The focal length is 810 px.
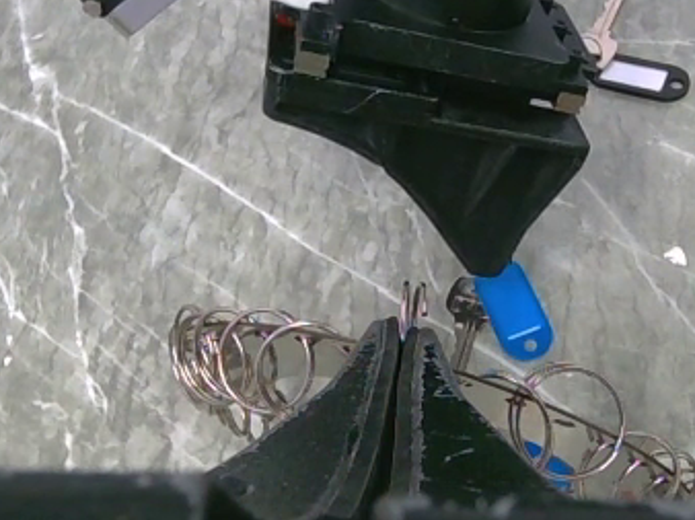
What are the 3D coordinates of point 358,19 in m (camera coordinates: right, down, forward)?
(0.003, -0.065, 0.217)

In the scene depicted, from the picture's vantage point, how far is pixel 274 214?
39.0 cm

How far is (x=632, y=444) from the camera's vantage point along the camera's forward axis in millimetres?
297

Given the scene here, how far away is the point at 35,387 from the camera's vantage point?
38.1cm

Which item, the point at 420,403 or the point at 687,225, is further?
the point at 687,225

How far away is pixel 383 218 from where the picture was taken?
1.223ft

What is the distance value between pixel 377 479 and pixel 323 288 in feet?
0.929

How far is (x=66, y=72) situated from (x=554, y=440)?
34.0 cm

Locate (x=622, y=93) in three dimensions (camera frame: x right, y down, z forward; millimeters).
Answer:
(130, -79, 369)

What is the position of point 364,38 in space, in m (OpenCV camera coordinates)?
(0.005, -0.060, 0.219)

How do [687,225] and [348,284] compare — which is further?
[348,284]

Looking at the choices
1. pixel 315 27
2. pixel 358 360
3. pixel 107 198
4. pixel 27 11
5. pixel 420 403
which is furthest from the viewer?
pixel 27 11

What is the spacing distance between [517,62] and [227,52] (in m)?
0.257

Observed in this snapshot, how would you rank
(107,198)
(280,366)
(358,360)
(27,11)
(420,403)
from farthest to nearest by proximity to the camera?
(27,11), (107,198), (280,366), (358,360), (420,403)

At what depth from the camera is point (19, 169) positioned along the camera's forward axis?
1.468 feet

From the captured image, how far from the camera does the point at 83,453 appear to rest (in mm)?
360

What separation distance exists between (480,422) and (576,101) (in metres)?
0.163

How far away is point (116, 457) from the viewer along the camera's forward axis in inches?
13.94

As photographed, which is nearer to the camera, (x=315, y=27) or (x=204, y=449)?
(x=315, y=27)

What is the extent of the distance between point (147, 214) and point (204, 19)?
0.127 m

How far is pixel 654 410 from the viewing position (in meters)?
0.300

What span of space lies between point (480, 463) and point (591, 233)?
0.275 m

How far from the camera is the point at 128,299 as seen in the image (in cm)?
39.0
